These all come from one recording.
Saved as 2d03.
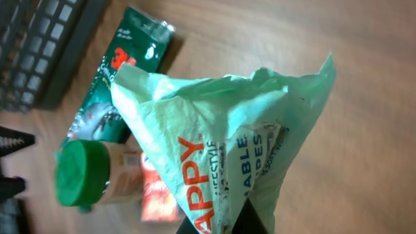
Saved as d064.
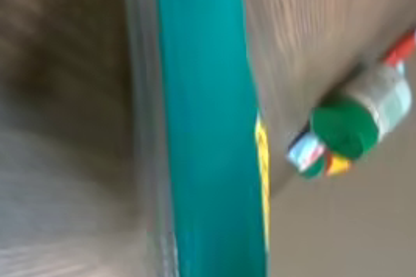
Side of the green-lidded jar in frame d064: right.
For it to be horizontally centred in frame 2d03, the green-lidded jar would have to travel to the right.
